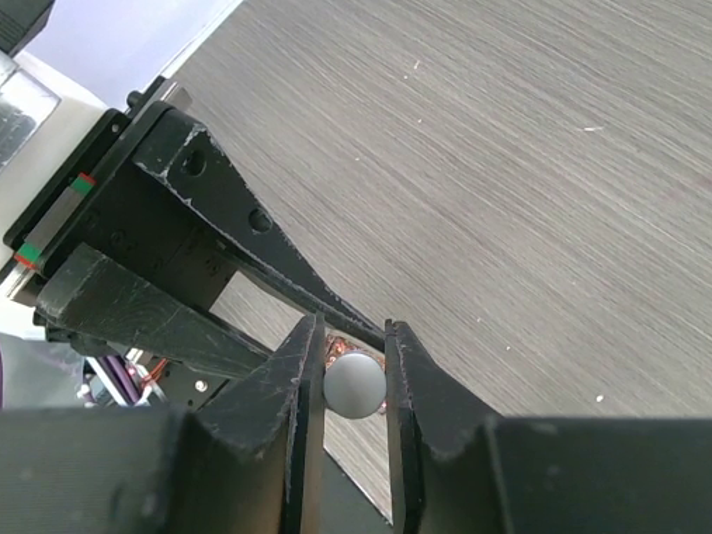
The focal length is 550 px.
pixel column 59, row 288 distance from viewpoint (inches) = 5.9
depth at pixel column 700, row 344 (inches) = 16.6
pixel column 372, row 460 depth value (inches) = 18.5
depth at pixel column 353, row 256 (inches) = 20.8
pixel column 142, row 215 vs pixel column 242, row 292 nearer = pixel column 142, row 215
